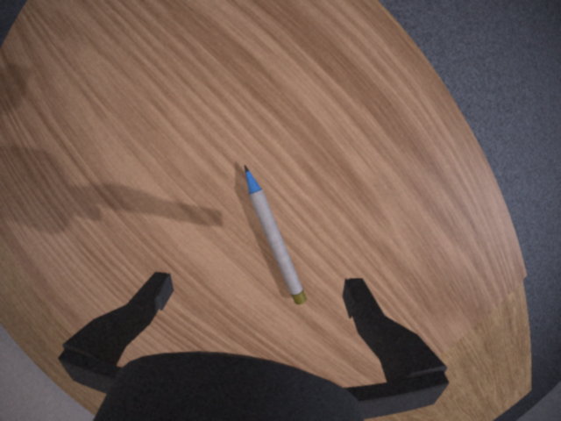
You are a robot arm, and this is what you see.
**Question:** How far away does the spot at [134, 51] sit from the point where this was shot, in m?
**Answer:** 0.134

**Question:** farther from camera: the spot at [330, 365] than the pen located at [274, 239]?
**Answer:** Yes

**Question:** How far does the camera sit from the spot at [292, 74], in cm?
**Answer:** 14.0

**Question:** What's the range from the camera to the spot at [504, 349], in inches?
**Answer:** 8.2

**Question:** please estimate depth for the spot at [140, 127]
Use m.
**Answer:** 0.149

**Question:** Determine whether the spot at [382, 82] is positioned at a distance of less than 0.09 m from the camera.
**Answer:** No

